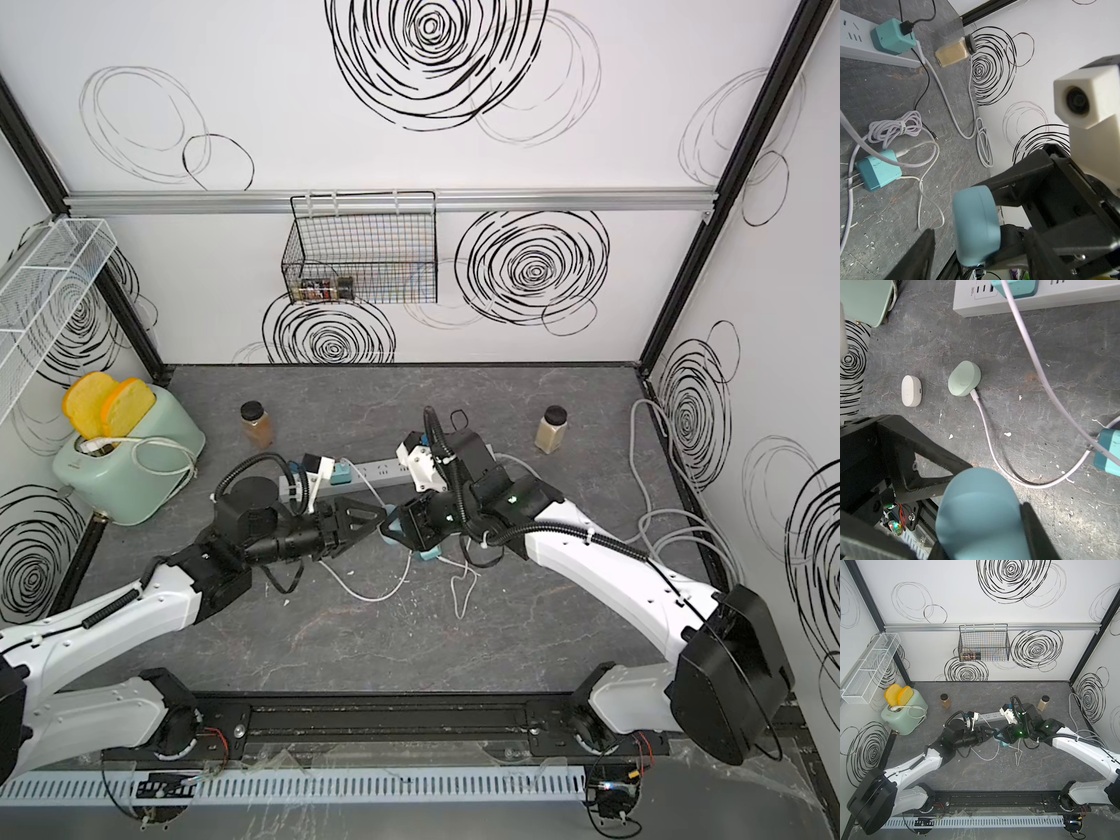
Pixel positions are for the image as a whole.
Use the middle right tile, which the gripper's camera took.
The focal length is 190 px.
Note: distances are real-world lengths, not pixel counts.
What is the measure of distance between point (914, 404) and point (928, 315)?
0.604 feet

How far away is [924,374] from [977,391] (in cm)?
14.4

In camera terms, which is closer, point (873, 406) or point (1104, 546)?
point (1104, 546)

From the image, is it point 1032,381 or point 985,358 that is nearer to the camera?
point 1032,381

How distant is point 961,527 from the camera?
3.02 inches

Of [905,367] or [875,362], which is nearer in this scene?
[905,367]

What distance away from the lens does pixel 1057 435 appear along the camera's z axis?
257 mm

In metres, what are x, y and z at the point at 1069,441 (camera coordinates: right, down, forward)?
(0.117, 0.026, 0.249)

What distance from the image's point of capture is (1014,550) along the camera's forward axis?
7.5 cm

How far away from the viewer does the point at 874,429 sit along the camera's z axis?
128 millimetres

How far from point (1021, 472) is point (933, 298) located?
384 millimetres

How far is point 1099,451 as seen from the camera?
21.1 centimetres

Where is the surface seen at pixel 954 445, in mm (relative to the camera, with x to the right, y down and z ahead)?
(-45, 43, 339)

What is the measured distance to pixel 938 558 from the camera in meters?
0.074

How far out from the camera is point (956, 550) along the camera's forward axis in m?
0.076

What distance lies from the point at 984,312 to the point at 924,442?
0.954 ft

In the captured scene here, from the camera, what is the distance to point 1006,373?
1.013 feet
